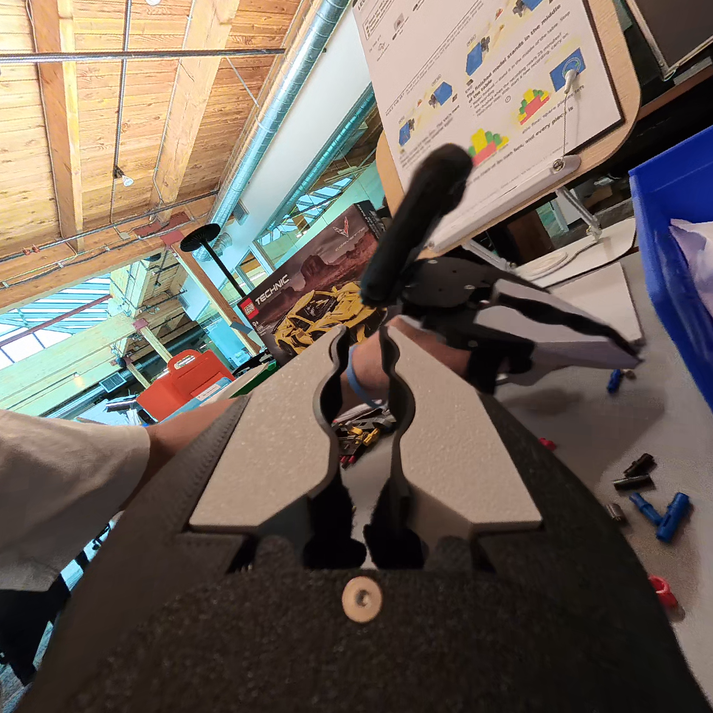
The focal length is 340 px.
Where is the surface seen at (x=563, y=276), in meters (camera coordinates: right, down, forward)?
(0.287, -0.108, 0.458)

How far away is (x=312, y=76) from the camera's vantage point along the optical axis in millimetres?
4076

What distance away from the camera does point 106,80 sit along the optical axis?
321.4 cm

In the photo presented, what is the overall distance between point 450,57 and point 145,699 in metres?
0.635

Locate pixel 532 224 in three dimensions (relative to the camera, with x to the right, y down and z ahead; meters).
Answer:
(1.233, -0.904, 2.333)

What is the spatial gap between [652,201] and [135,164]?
557.2 centimetres

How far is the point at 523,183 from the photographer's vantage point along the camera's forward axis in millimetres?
415

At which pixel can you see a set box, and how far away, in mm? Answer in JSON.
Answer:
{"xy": [314, 300], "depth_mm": 703}

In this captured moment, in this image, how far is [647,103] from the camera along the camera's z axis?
45.25 inches

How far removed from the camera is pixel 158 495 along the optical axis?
0.229 ft

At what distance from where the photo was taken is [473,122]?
45.8cm

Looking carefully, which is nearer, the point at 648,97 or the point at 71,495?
the point at 71,495

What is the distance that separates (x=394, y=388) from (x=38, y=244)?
248.39 inches

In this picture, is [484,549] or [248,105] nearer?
[484,549]

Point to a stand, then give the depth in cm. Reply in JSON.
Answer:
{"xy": [491, 66], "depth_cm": 42.8}

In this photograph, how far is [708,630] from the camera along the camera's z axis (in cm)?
10.8

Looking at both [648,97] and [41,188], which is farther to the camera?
[41,188]

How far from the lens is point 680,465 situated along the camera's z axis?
6.23 inches
